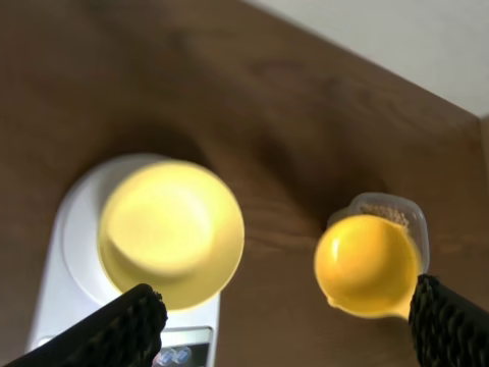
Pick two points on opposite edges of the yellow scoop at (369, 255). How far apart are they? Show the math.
Physical size ≈ 6.5 cm
Opposite edges: (354, 314), (379, 217)
Size in the image = sqrt((379 - 354)^2 + (314 - 217)^2) = 100 px
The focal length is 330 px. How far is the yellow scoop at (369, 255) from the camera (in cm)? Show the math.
Distance = focal length * physical size / size in the image = 330 * 6.5 / 100 = 21.4 cm
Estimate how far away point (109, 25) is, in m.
0.346
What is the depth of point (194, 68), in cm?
39.6
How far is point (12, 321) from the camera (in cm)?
25.9
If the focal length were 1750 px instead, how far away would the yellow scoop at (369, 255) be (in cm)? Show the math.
Distance = focal length * physical size / size in the image = 1750 * 6.5 / 100 = 113.8 cm
